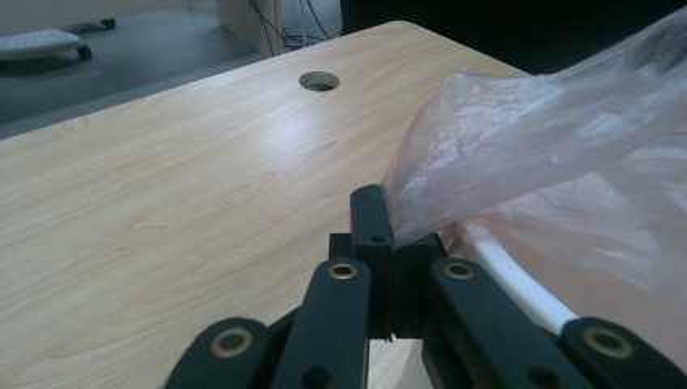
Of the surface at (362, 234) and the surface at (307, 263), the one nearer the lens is the surface at (362, 234).
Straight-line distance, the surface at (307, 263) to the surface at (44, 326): 6 in.
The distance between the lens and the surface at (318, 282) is 3 in.
